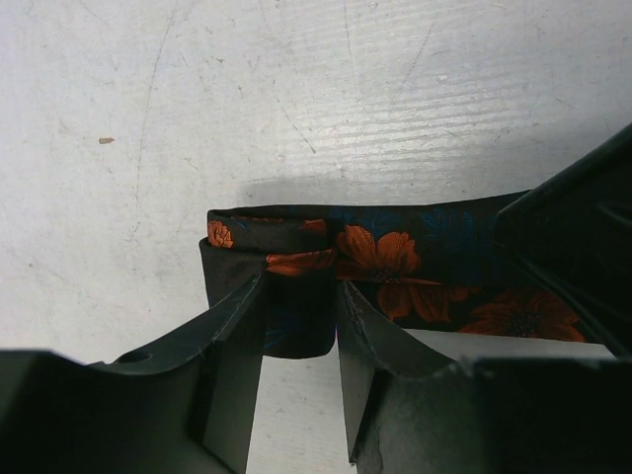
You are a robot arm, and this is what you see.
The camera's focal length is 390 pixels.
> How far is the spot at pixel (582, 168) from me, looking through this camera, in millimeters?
78 millimeters.
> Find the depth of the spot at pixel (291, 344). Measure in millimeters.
154 millimeters.
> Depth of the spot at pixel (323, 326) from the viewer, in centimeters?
15.7 centimeters.
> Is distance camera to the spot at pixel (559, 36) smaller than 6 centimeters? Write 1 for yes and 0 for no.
0
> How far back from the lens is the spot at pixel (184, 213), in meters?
0.211 meters.
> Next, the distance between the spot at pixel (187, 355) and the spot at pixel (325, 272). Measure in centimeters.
8.2 centimeters.
